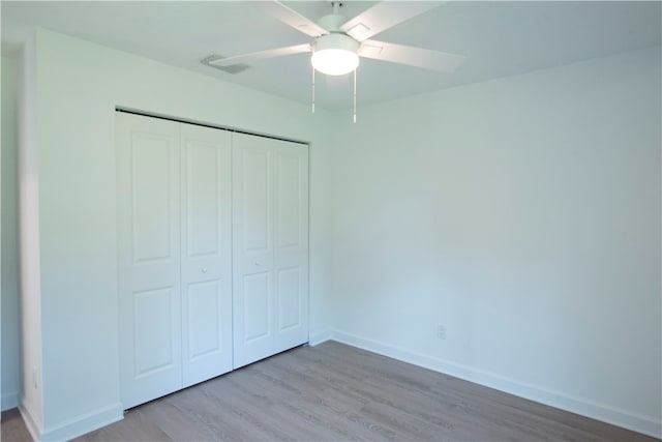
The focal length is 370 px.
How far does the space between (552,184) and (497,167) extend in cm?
42

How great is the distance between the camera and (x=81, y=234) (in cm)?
231

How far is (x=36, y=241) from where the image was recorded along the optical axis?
2.20m

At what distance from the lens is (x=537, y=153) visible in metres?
2.78

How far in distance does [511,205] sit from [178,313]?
2.70m

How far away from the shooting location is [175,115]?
2.74 metres

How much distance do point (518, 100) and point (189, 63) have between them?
2.46 metres

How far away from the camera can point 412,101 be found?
341 cm

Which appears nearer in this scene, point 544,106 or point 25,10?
point 25,10

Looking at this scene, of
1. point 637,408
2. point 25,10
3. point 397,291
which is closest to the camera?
point 25,10

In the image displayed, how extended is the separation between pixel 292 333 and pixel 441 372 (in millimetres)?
1449

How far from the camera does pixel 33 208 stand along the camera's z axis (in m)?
2.22

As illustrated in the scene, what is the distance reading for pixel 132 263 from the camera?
259cm

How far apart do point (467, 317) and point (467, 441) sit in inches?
40.8

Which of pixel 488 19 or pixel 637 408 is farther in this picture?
pixel 637 408

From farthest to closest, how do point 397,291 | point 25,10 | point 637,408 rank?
point 397,291, point 637,408, point 25,10

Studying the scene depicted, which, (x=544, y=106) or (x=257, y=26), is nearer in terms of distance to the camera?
(x=257, y=26)

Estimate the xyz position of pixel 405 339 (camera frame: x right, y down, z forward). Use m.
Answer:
(0.71, 1.11, 3.51)

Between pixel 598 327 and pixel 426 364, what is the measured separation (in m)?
1.38

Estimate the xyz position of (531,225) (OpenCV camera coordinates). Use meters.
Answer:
(1.51, 0.03, 2.81)

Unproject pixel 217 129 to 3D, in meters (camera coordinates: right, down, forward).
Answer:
(-0.93, -0.75, 3.07)

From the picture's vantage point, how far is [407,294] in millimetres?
3502

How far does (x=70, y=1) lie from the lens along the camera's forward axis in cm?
187
